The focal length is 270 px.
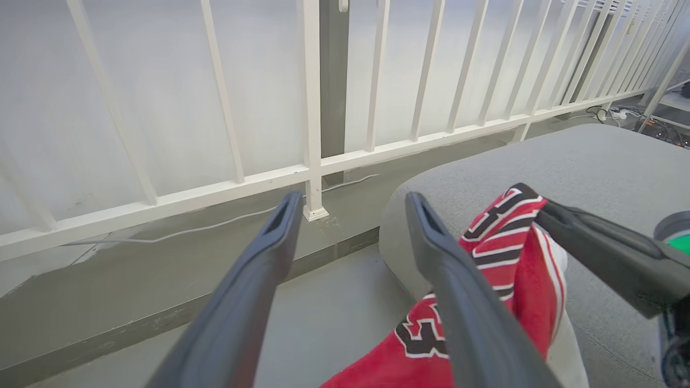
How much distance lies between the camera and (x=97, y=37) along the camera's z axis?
0.542 meters

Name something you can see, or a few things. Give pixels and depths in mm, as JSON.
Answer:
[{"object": "grey floor", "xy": [323, 323], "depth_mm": 632}, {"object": "seat", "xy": [593, 162], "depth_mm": 606}, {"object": "white railing", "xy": [312, 108], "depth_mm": 653}]

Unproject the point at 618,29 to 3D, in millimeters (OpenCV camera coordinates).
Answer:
(1551, -879, 1371)

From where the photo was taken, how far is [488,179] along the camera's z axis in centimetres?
54.5

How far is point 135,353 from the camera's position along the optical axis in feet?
1.812

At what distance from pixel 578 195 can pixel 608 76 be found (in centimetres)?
176.5

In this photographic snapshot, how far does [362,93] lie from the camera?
3.130 feet

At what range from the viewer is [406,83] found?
1012mm

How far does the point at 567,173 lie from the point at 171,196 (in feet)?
2.960

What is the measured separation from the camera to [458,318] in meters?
0.064

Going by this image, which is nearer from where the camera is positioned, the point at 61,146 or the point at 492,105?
the point at 61,146

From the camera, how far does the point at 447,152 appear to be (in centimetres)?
125.2

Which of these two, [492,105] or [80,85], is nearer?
[80,85]

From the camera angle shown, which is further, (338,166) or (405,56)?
(405,56)

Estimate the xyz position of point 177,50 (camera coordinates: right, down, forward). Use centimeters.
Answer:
(-42.1, -33.5, 63.6)

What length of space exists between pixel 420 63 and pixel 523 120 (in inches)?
22.71

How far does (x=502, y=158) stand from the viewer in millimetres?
614

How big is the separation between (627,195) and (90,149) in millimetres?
1247
